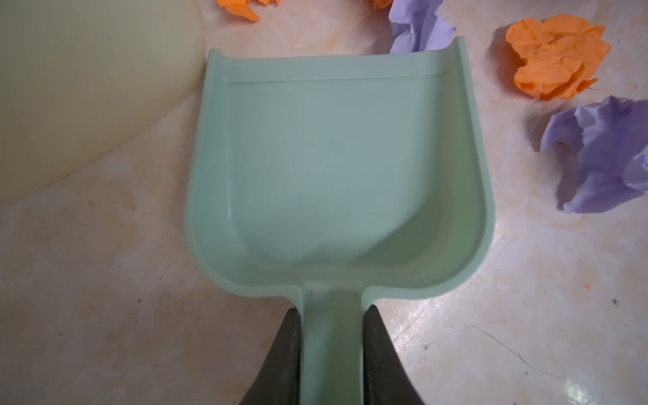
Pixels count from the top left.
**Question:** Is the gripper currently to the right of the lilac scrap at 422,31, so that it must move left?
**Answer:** no

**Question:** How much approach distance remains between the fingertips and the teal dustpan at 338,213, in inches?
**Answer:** Still 2 inches.

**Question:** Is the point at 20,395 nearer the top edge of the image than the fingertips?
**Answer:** No.

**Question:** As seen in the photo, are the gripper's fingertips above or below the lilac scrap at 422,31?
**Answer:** In the photo, the gripper's fingertips are below the lilac scrap at 422,31.

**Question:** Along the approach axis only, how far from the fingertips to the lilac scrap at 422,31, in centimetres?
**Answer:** That'd be 12 centimetres.

